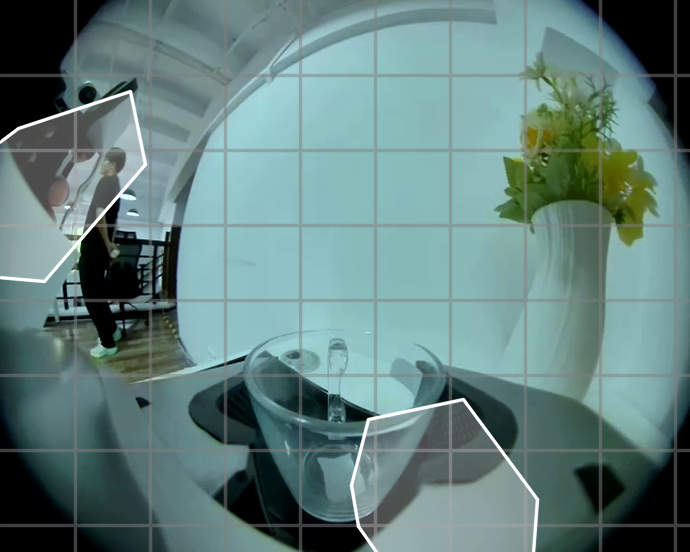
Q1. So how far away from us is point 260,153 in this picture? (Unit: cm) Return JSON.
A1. {"result_cm": 49.4}

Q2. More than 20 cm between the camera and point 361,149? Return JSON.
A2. {"result": true}

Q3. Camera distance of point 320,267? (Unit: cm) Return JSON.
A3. {"result_cm": 35.0}

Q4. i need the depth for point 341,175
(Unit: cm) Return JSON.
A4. {"result_cm": 32.9}

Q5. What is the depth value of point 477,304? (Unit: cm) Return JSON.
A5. {"result_cm": 21.5}

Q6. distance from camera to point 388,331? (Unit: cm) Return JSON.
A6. {"result_cm": 28.1}

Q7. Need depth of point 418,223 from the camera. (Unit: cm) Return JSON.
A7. {"result_cm": 25.9}

